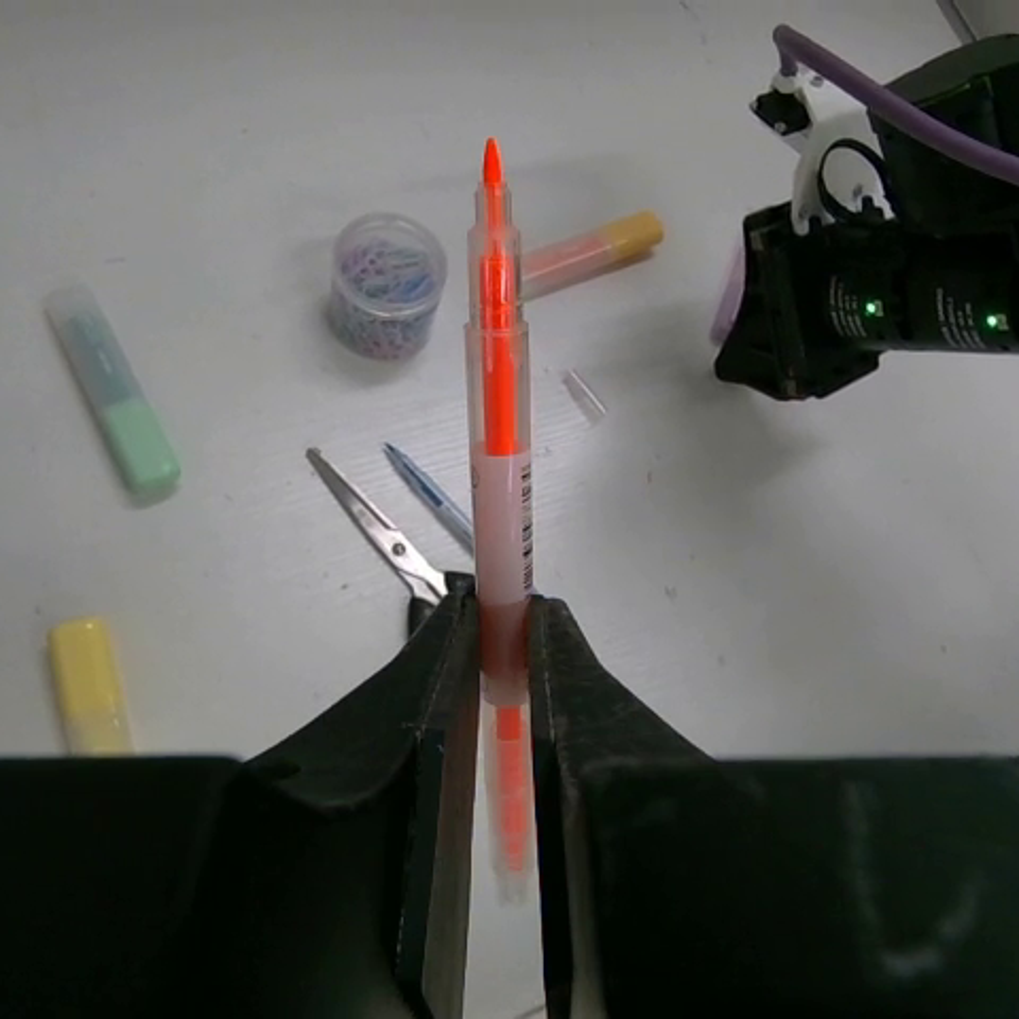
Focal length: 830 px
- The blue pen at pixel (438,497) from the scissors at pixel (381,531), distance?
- approx. 1.4 in
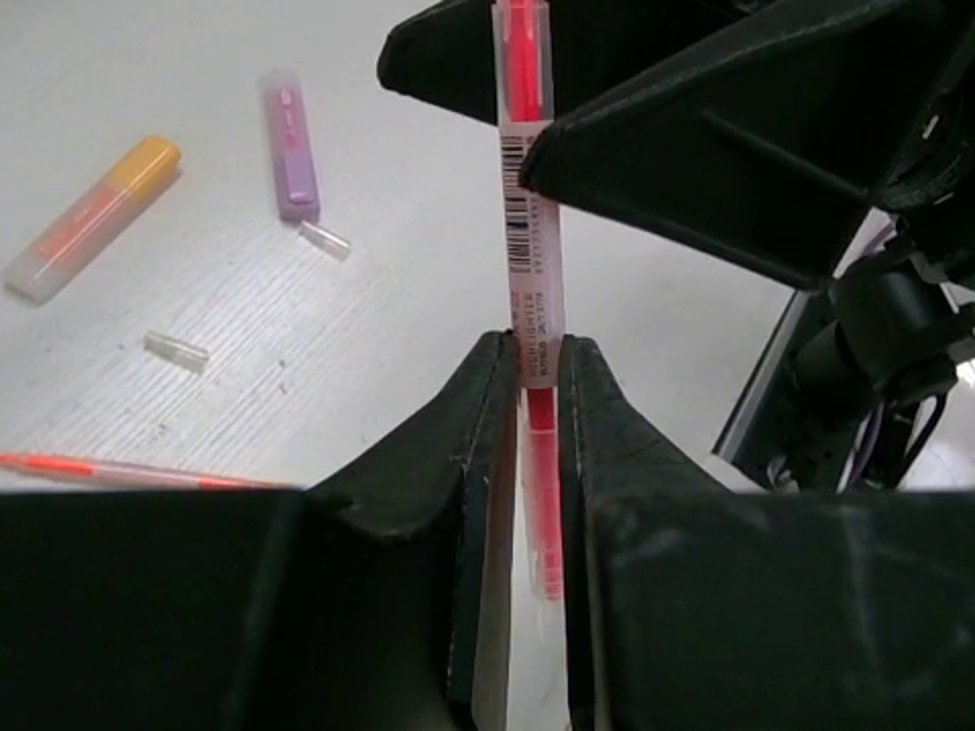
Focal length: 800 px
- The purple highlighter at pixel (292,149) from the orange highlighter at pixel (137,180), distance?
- approx. 3.6 in
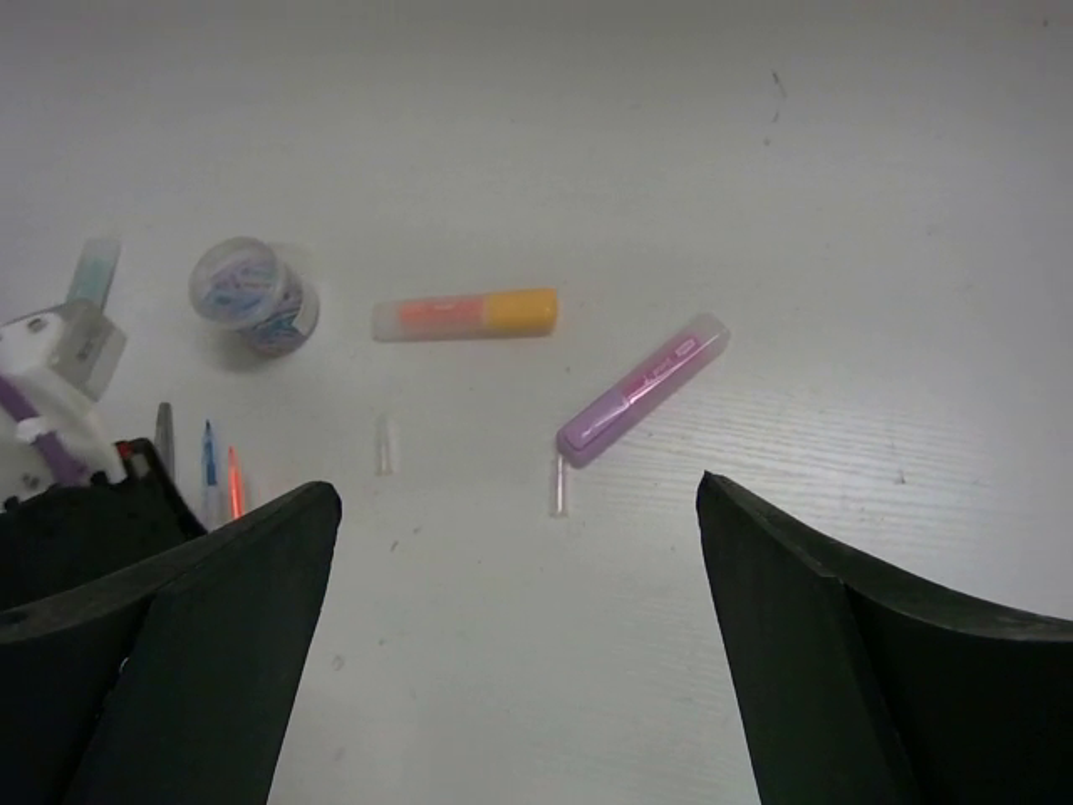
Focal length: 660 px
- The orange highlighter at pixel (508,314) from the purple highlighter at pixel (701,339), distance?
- approx. 4.5 in
